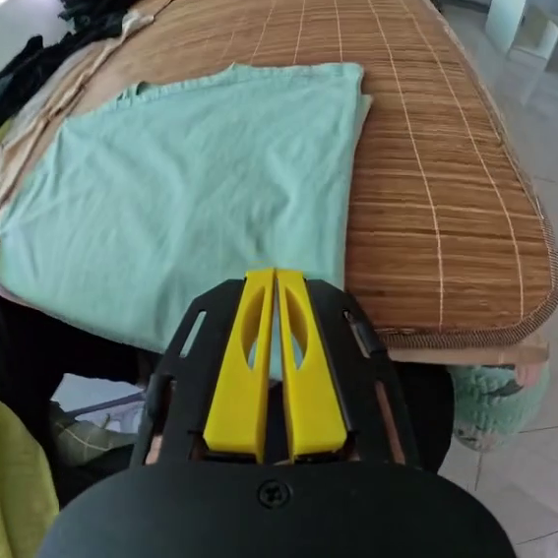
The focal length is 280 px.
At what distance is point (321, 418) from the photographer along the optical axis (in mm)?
64

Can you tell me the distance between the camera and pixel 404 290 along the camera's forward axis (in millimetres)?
184

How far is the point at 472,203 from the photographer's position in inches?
7.71

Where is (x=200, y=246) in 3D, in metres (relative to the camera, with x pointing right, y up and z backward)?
(-0.064, 0.027, -0.219)

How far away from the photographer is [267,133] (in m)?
0.274

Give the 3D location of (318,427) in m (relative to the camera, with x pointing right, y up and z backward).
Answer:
(0.010, -0.037, -0.062)

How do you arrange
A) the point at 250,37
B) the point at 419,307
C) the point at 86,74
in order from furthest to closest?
the point at 86,74 > the point at 250,37 > the point at 419,307

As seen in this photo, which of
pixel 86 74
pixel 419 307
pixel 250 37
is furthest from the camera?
pixel 86 74

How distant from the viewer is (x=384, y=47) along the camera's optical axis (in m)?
0.313

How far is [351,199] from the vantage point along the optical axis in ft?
0.713

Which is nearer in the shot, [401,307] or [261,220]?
[401,307]

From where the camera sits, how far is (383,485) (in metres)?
0.044

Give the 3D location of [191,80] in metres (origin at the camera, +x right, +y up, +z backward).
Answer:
(-0.137, 0.311, -0.355)

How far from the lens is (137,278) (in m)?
0.229

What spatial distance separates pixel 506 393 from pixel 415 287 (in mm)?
169

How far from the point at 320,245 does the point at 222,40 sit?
515mm

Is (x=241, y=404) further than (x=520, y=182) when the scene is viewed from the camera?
No

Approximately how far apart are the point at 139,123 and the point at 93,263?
0.246 m

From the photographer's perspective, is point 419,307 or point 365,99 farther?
point 365,99

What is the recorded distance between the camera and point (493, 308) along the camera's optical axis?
0.547 feet

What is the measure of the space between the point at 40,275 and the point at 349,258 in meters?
0.363

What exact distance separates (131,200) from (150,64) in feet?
1.402

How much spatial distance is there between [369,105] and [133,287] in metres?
0.307
